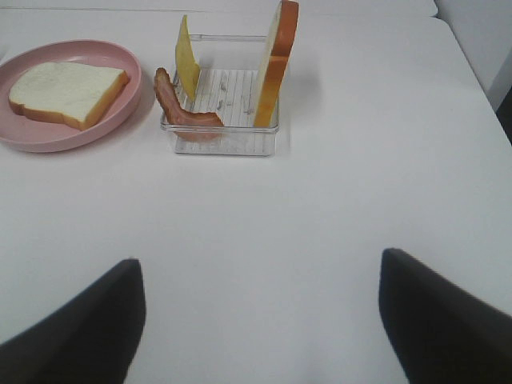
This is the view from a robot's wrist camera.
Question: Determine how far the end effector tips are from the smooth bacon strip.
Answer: 35.5 cm.

